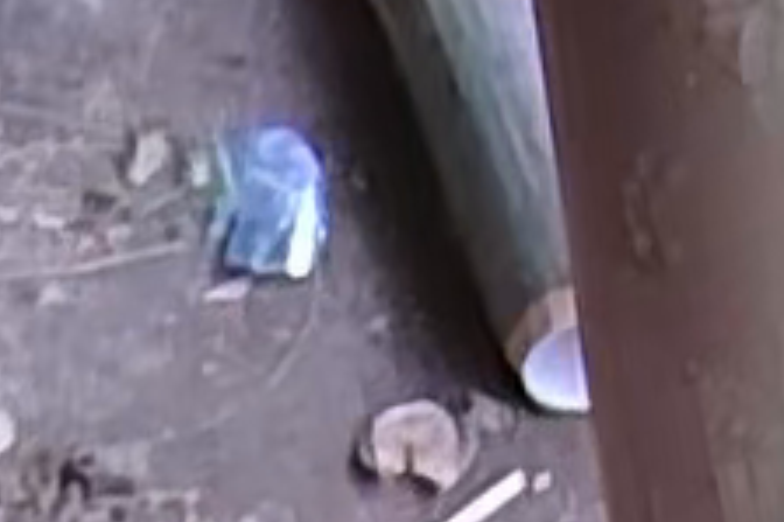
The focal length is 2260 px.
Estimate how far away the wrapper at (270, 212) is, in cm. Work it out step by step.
Edge pixels: (270, 125), (270, 278)
Real size: about 6.2 cm
Apparent size = 278 - 125 = 153 px
Distance = focal length * real size / apparent size = 2260 * 6.2 / 153 = 91.6 cm
